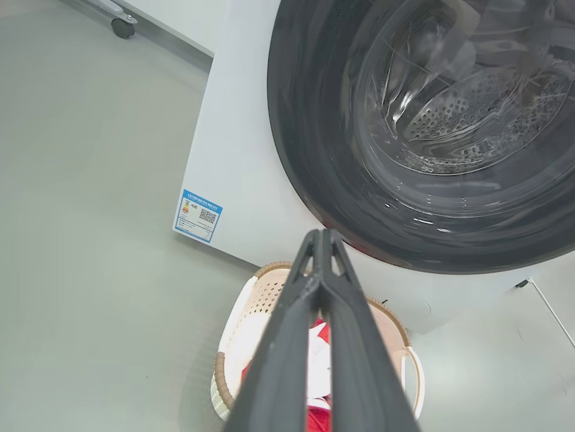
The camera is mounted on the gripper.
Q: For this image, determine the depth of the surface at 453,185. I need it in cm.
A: About 41.5cm from the camera.
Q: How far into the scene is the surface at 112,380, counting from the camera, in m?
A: Maybe 0.404m.
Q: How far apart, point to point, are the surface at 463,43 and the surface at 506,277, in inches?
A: Somewhere around 15.5in.
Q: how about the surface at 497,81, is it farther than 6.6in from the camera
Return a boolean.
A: true
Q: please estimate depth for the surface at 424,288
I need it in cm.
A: It's roughly 53.1cm from the lens.
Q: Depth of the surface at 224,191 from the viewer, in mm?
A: 474mm from the camera.
